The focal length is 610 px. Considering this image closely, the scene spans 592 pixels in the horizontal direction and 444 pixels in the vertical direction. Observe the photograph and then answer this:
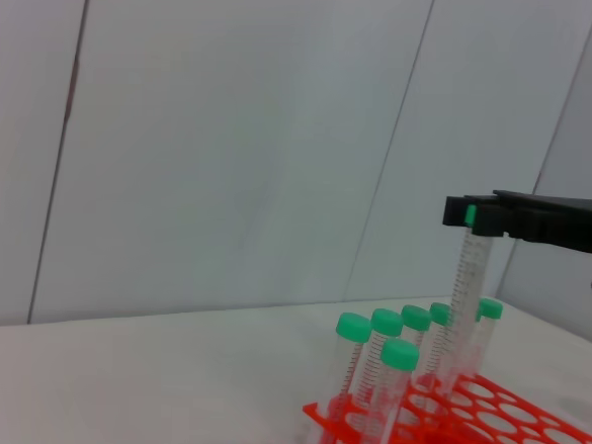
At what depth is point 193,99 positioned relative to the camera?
0.556 metres

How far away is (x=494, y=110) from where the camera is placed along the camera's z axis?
0.841 metres

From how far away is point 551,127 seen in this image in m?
0.946

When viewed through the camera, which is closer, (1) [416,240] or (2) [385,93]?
(2) [385,93]

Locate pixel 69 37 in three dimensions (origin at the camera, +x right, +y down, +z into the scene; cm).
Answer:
(-17.3, -14.1, 47.5)

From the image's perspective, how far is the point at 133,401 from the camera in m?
0.446

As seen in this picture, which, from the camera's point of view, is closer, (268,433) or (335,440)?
(335,440)

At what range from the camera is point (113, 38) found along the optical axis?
496 mm

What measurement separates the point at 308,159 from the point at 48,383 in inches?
13.69

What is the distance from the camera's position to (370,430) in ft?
1.187

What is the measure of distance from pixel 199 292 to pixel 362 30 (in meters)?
0.321

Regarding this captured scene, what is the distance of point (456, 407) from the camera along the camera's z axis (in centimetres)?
45.4

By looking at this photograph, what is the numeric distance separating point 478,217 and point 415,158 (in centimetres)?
35.3

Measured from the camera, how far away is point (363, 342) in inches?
14.61

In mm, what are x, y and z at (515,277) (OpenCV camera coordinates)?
(351, 89, 999)

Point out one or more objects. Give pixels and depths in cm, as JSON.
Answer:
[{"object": "rack", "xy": [493, 432], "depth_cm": 42.9}]

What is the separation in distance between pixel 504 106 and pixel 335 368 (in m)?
0.591

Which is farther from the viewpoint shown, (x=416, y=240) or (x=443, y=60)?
(x=416, y=240)
